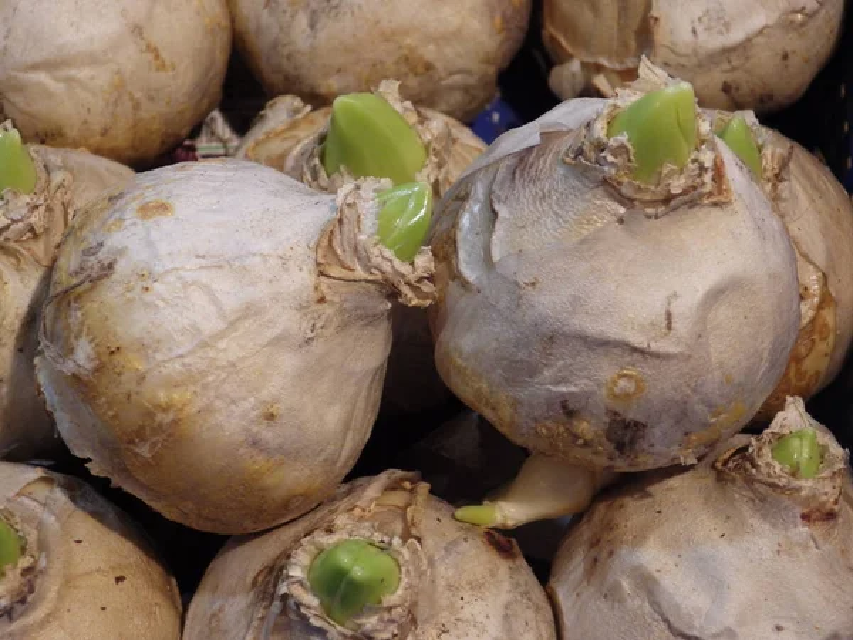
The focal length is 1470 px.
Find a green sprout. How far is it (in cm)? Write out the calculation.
Location: (371, 140)
Edge pixels: (331, 121), (422, 165)
Size in pixels = √((422 - 331)² + (165 - 121)²) = 101 px
True size ≈ 2.4 cm
Depth = focal length × true size / size in pixels = 1470 × 2.4 / 101 = 34.9 cm
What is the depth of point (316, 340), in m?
0.305
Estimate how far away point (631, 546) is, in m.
0.326
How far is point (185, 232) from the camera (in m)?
0.303
